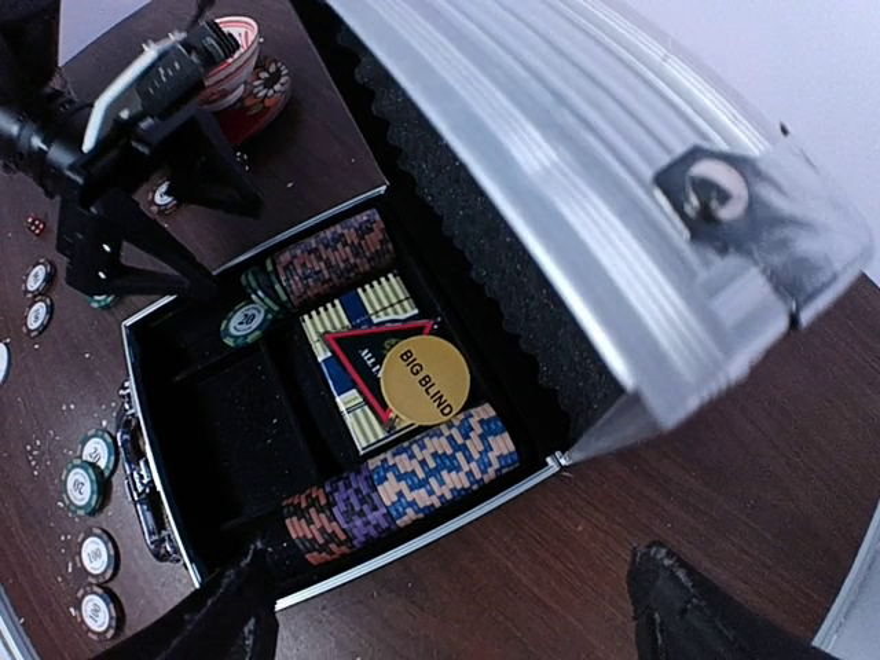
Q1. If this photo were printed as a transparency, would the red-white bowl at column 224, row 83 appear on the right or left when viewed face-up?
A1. left

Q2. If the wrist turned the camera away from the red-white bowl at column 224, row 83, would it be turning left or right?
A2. right

